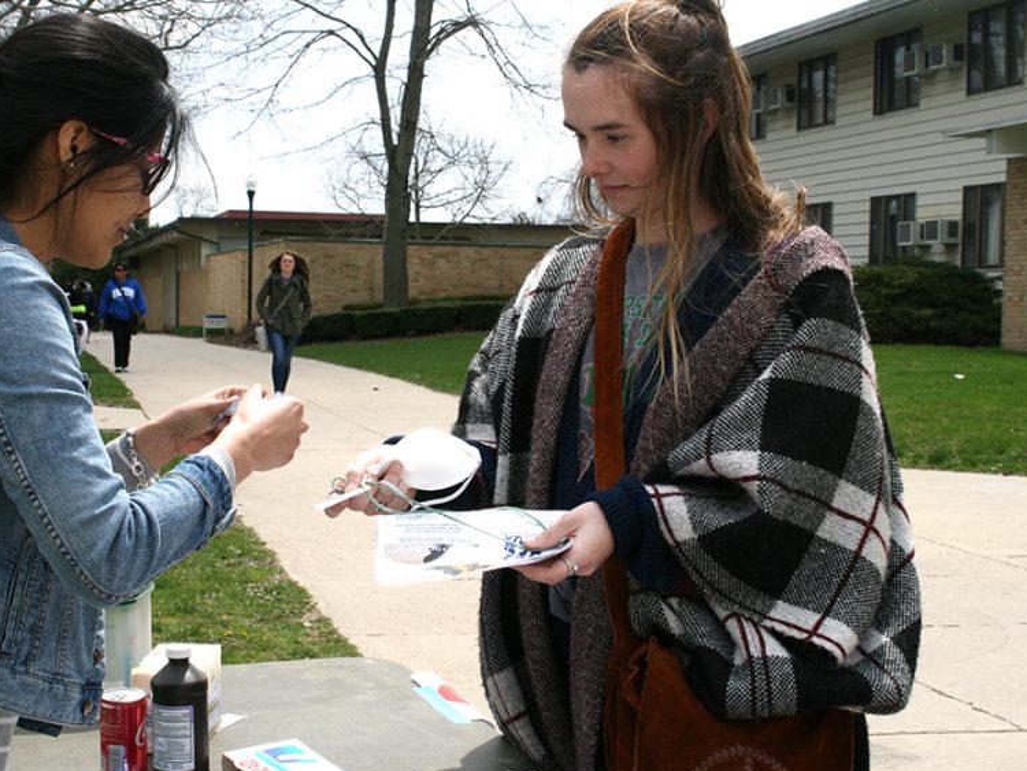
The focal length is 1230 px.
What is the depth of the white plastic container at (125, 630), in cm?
302.1
